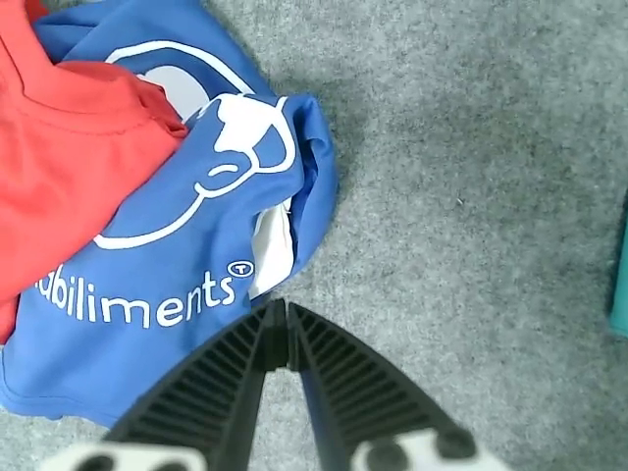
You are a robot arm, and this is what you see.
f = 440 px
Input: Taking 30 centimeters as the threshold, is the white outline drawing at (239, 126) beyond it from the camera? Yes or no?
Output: no
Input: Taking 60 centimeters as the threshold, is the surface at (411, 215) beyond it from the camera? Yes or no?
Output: no
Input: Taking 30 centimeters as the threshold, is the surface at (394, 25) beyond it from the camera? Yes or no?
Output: no
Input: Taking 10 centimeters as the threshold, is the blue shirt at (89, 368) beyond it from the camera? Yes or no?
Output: yes
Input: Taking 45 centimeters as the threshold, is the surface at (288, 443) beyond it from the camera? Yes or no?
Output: no
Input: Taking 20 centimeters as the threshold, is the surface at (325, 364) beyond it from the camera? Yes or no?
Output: no
